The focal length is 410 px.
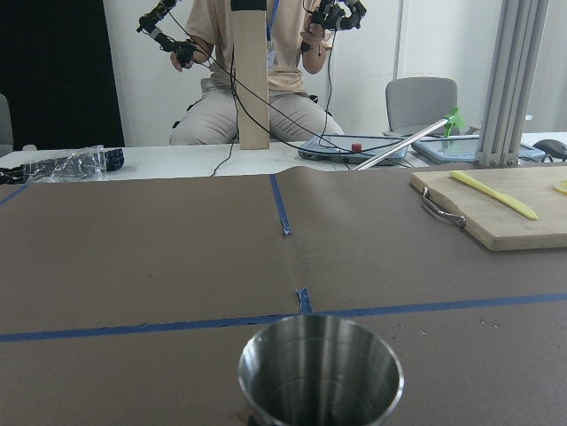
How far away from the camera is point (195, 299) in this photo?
0.367m

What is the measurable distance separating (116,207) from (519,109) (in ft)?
2.149

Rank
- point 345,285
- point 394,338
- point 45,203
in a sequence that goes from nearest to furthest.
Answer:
point 394,338, point 345,285, point 45,203

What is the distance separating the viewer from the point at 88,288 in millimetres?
385

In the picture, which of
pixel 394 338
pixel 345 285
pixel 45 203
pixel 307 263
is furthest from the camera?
pixel 45 203

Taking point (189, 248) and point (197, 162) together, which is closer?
point (189, 248)

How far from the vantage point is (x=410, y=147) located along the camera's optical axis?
129.4 centimetres

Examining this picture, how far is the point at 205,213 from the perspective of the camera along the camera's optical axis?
54.9cm

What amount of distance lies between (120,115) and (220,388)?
2.445 m

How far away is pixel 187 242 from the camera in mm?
472

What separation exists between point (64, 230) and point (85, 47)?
207.5 centimetres

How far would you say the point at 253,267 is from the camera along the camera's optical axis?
16.41 inches

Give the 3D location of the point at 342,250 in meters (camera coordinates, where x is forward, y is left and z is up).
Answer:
(0.448, -0.064, -0.038)

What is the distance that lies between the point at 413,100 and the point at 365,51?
540 millimetres

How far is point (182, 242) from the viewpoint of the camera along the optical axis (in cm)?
47.2

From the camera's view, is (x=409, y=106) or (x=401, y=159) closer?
(x=401, y=159)

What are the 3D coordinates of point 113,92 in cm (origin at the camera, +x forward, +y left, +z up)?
(230.2, 95.1, 68.5)

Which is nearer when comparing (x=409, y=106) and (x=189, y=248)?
(x=189, y=248)

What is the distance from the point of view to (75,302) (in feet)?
1.199

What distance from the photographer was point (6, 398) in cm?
26.6

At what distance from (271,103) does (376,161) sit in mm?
745

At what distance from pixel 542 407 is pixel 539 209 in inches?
12.67

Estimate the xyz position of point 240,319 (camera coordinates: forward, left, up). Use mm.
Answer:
(341, 36, -86)
